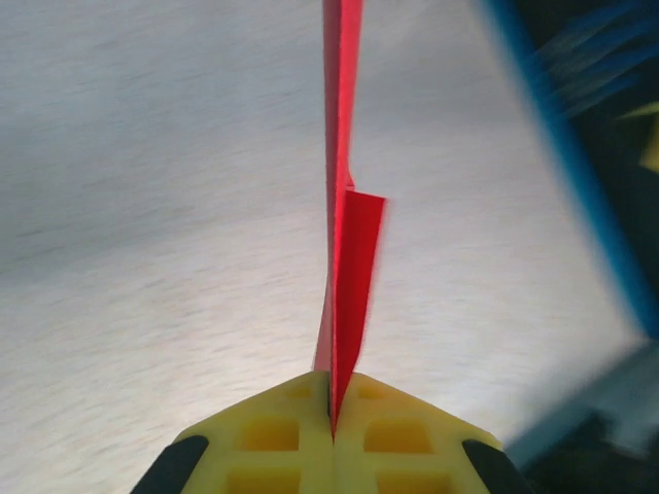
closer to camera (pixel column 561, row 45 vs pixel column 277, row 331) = pixel column 277, row 331
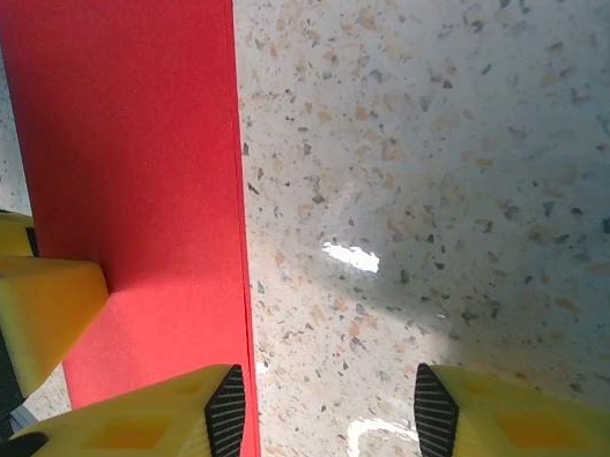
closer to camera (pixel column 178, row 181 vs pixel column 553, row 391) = pixel column 553, row 391
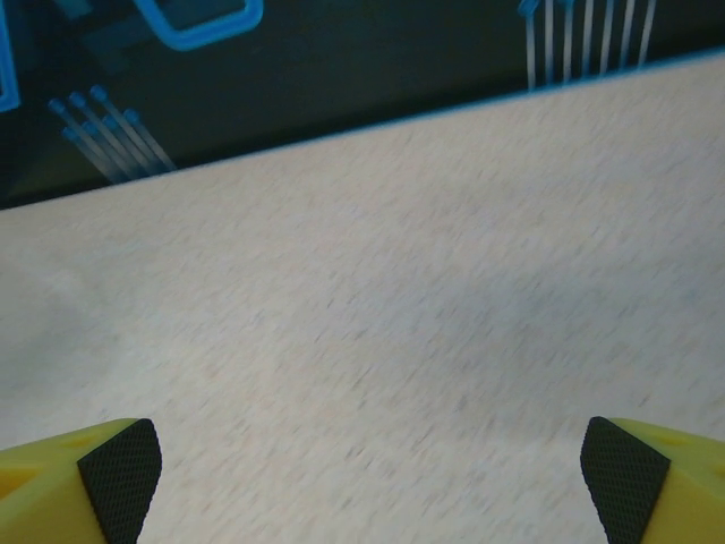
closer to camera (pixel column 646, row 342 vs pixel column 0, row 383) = pixel column 646, row 342
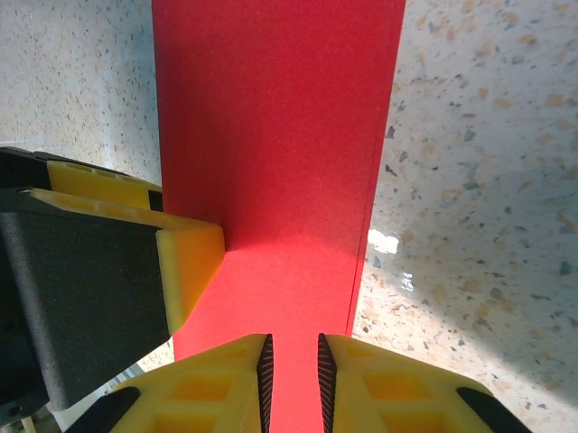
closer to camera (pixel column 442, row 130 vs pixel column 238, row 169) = pixel column 442, row 130
